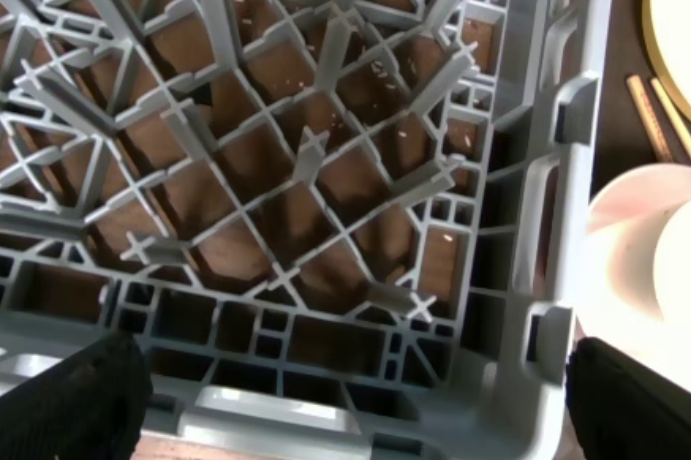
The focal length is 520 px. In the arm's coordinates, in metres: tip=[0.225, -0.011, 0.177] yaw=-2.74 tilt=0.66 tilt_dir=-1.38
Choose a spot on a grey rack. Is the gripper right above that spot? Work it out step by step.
Grey rack: pixel (244, 212)
Spot straight below the gripper: (298, 307)
Gap right in the picture ~ -0.030 m
Gap up in the picture ~ 0.047 m
Picture right, in the arm's axes = (cos(yaw), sin(yaw)) = (cos(-2.74), sin(-2.74)) = (-0.920, -0.391)
Picture up, in the arm's axes = (-sin(yaw), cos(yaw)) = (0.391, -0.920)
Move = gap right * picture right + gap up * picture up = -0.030 * (-0.920, -0.391) + 0.047 * (0.391, -0.920) = (0.046, -0.032) m
Target = tip + move = (0.225, -0.011) + (0.046, -0.032) = (0.271, -0.043) m
Length of the move = sqrt(0.046**2 + (-0.032)**2) = 0.056 m
Lined up (within 0.02 m)? 0.056 >= 0.02, so no
